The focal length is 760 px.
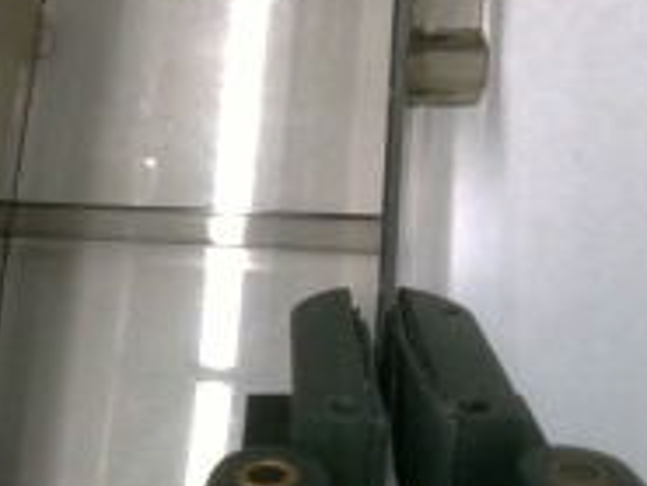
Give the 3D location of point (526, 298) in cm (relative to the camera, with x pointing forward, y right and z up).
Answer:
(11.6, 3.1, -0.9)

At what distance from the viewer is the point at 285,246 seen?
124mm

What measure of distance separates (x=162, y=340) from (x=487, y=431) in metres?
0.066

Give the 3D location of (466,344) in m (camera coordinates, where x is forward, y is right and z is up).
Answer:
(0.085, 0.016, -0.011)

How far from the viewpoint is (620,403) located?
0.110 meters

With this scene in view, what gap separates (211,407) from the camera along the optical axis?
119 millimetres

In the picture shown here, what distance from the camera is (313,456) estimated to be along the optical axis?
72mm

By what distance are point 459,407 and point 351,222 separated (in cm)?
5.4

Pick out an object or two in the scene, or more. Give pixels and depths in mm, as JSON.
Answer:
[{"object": "lid", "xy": [131, 155], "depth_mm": 132}]

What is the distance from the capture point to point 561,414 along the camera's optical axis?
0.363ft

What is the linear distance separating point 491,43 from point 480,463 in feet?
0.253

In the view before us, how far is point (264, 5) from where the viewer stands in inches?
5.34

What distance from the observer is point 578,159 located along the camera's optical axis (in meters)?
0.120

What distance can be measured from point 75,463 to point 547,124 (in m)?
0.093

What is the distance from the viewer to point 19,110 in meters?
0.138
